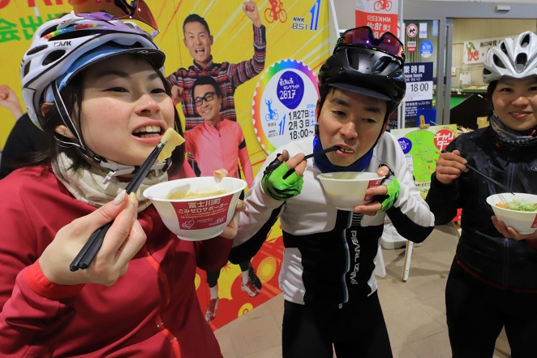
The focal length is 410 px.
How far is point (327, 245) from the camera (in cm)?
97.7
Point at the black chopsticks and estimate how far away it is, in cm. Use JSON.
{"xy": [102, 230], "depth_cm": 55.0}
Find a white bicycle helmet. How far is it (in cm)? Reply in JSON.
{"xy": [75, 56], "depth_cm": 65.8}
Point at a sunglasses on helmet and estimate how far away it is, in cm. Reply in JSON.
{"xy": [114, 6], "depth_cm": 79.7}
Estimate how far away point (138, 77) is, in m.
0.701
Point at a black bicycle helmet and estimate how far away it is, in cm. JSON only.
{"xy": [364, 74], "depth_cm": 87.0}
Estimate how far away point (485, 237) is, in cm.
112.6
